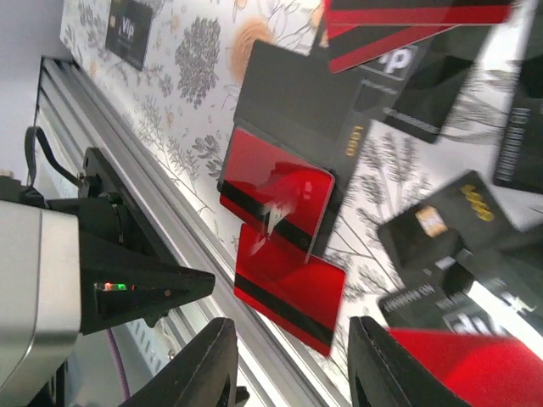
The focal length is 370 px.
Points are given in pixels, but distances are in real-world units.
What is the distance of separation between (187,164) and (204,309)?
0.112 meters

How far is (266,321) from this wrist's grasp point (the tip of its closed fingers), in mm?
153

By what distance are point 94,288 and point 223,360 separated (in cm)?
12.0

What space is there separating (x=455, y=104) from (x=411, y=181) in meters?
0.036

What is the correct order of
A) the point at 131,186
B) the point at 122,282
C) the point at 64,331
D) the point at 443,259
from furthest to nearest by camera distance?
the point at 131,186 → the point at 122,282 → the point at 443,259 → the point at 64,331

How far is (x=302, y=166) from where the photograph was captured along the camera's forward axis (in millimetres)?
203

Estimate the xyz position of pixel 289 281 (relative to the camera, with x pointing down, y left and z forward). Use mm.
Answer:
(47, -11, 216)

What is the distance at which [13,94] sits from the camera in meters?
0.517

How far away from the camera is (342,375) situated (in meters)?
0.194

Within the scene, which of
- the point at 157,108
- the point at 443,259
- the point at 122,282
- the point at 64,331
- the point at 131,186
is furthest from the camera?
the point at 131,186

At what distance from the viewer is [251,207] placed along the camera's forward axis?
236 millimetres

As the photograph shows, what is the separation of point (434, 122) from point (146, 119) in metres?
0.255

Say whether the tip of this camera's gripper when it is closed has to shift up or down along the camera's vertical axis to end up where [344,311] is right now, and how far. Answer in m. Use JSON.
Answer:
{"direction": "down", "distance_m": 0.022}

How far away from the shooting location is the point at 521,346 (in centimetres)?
13.2

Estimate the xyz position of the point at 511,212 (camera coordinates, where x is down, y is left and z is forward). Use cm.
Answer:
(0.3, -9.1, 13.3)

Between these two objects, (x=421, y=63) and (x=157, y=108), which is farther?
(x=157, y=108)

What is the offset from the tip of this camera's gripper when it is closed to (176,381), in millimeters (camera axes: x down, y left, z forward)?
(-5, 23, -33)

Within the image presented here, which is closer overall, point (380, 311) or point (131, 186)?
point (380, 311)

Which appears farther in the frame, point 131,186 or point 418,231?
point 131,186

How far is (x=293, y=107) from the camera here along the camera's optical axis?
20.6cm

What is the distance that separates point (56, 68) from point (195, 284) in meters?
0.436

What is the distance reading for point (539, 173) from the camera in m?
0.126

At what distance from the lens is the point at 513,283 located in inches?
5.25

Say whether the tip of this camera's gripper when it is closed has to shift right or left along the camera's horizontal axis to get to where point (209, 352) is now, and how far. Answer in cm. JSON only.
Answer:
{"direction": "left", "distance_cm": 1.9}

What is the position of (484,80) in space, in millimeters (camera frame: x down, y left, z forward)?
(-48, -83, 137)

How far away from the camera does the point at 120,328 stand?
37.8cm

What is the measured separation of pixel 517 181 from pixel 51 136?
545 millimetres
